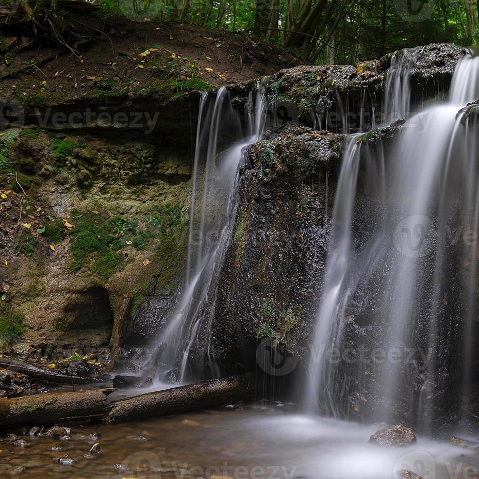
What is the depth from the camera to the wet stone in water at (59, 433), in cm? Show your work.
Edges: (46, 431), (70, 433)
True size across the line of sight ~ 20.4 cm
Size in the image = sqrt((70 - 46)**2 + (433 - 431)**2) = 24 px
Focal length ~ 500 px
Distance = focal length * true size / size in the image = 500 * 20.4 / 24 = 425.0 cm
